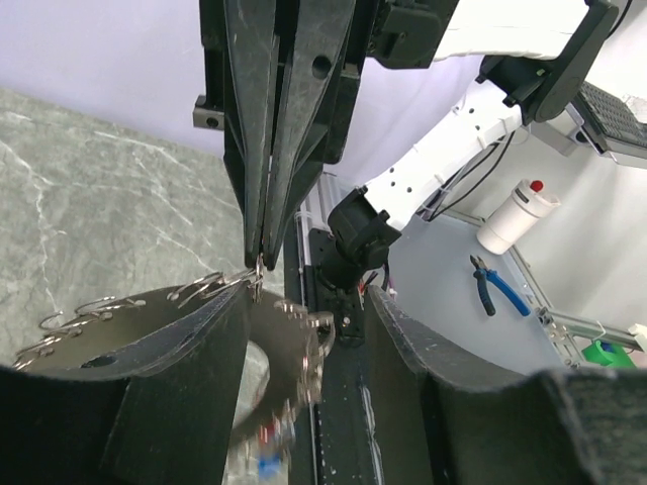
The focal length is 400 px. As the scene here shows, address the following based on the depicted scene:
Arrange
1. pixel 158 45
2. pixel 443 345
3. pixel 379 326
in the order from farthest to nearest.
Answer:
pixel 158 45
pixel 379 326
pixel 443 345

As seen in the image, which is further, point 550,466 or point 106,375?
point 106,375

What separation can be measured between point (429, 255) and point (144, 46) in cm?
61.0

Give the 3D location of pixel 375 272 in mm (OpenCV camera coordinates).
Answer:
(87, 44, 647)

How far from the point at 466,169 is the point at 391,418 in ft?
2.552

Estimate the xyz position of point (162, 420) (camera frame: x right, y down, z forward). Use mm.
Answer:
(-29, 31, 70)

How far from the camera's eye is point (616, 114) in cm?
60.7

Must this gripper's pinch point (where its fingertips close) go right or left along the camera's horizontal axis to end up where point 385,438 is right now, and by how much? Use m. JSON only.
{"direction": "right", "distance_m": 0.022}

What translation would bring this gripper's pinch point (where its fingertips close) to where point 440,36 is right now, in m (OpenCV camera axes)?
(0.085, -0.157, 0.113)

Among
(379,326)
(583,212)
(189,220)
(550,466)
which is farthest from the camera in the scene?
(583,212)

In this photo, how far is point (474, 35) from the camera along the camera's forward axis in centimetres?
31.7

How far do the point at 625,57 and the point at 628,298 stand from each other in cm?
90.2

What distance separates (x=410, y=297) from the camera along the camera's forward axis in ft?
2.141

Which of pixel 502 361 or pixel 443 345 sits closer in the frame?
pixel 443 345

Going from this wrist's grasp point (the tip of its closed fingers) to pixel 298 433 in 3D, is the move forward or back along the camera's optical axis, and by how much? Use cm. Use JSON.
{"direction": "forward", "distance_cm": 27.0}

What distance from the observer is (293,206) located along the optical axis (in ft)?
0.565

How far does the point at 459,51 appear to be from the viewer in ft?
1.053

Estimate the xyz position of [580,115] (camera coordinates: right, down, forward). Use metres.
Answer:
(0.361, -0.181, 0.546)

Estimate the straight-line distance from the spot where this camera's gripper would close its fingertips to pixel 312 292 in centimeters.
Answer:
41.5

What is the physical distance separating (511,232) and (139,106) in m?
0.773

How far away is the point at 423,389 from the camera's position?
0.209 feet

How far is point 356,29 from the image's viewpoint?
173mm

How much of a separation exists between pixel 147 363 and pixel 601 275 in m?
1.448

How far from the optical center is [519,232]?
84.7 cm

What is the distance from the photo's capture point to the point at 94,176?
1.792ft

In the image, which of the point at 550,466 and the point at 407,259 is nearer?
the point at 550,466

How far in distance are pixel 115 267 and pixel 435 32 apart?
409 millimetres
